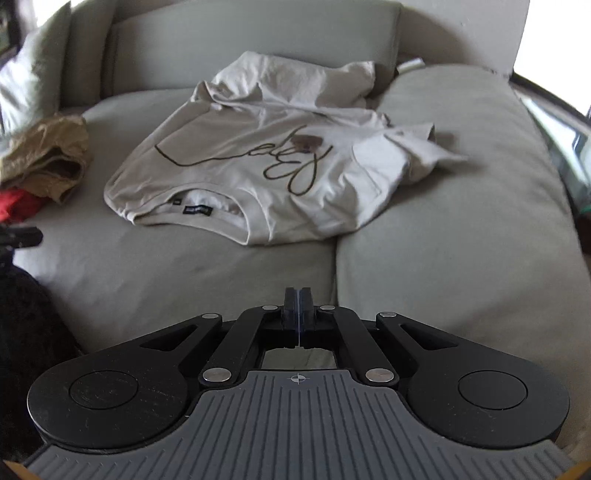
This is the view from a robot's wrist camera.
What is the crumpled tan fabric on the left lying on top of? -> Something red that looks like fabric
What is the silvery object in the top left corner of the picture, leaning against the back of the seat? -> A cushion
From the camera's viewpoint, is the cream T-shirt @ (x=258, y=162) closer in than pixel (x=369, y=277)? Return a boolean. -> false
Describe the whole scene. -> A pale T-shirt with a dark, looping line design is spread out on a grey sofa. Cushions and some crumpled tan and red fabric are on the left, and bright light comes in at the upper right. The dark gripper of a robot or hand-held device fills the bottom of the view.
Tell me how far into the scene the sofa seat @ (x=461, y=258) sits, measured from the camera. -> 7.4 inches
